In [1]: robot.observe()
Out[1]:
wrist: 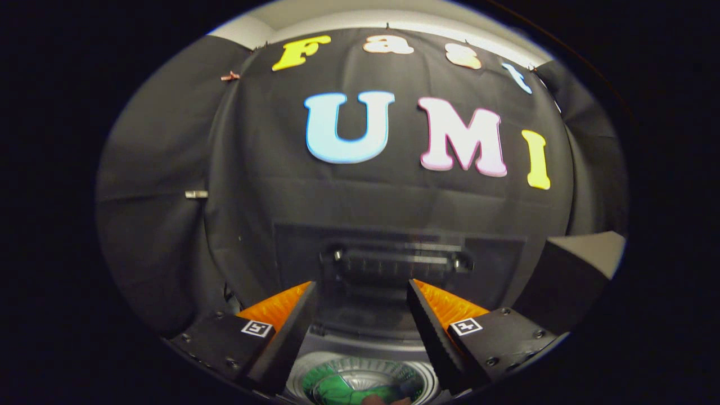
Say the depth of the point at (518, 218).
approximately 522 millimetres
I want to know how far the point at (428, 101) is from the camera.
approximately 522 millimetres
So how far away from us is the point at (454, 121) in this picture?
approximately 520 millimetres
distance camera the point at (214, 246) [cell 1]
approximately 664 millimetres
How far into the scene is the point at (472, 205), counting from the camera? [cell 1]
approximately 545 millimetres
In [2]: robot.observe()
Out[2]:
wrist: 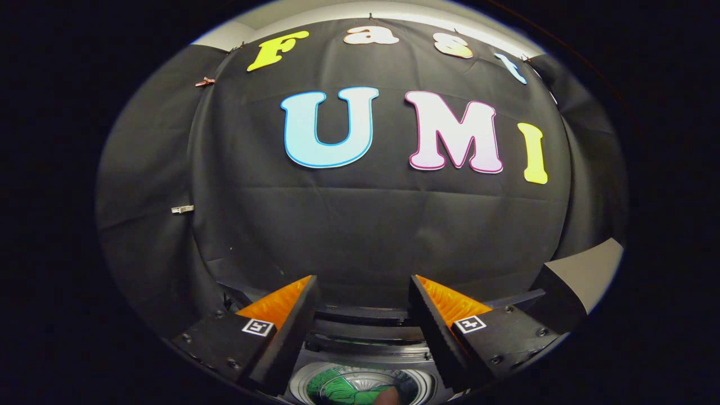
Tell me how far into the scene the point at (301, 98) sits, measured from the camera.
approximately 498 millimetres
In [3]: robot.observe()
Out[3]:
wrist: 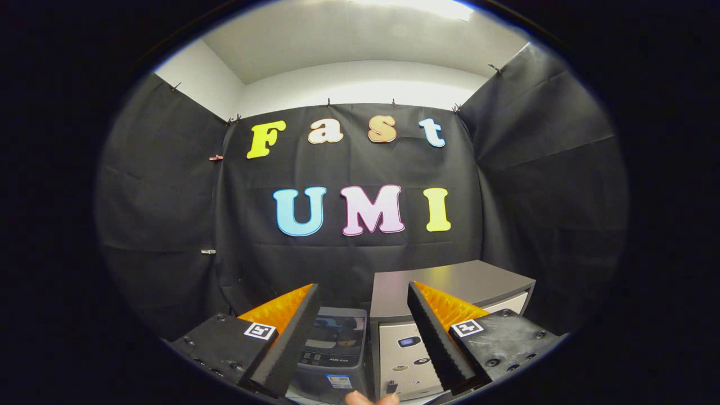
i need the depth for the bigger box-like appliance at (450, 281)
approximately 435 millimetres
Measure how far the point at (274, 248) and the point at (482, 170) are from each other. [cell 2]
approximately 786 millimetres
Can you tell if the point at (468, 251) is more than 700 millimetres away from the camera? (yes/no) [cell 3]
yes
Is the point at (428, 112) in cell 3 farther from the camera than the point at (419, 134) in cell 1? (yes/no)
yes
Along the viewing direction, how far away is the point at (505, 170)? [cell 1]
approximately 514 millimetres
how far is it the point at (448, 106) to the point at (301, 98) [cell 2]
approximately 500 millimetres
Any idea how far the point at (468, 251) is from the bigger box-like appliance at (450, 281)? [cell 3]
approximately 704 millimetres
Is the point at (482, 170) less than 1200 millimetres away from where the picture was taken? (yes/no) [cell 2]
yes
